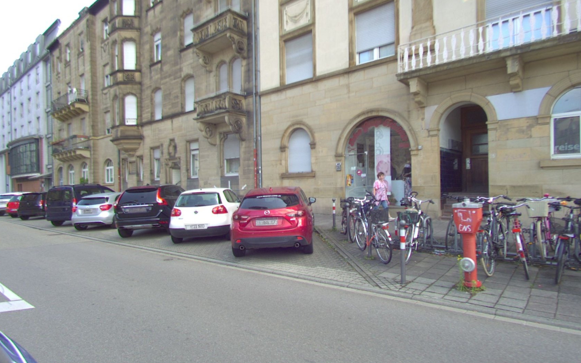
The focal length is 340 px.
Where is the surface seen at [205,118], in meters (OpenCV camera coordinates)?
(-4.15, -2.97, 16.83)

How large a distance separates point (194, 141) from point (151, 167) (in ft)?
16.8

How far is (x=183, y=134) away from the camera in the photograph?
1998 centimetres

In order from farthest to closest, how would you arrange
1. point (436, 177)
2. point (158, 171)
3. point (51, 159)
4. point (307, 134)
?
1. point (51, 159)
2. point (158, 171)
3. point (307, 134)
4. point (436, 177)

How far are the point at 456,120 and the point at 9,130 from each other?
191 feet

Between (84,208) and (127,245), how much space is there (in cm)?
468

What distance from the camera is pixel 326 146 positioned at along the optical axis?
13423 millimetres

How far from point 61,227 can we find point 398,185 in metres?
14.9

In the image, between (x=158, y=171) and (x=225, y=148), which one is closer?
(x=225, y=148)

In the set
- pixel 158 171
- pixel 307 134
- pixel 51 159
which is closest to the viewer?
pixel 307 134

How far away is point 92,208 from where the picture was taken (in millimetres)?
13448

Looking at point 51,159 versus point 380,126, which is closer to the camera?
point 380,126

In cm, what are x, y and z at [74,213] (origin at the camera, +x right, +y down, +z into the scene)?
(-848, 124, 1352)

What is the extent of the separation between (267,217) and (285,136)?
27.5ft

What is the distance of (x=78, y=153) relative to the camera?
91.1 ft

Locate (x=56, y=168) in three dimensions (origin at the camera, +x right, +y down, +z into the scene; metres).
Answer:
(-23.67, -1.28, 35.02)

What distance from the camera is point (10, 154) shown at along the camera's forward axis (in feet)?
162

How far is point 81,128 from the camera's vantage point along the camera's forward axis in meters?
29.8

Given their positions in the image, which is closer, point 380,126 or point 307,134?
point 380,126

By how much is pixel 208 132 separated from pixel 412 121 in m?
10.5

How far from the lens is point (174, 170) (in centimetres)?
2174

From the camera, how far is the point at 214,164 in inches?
709

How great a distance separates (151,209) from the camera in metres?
10.9
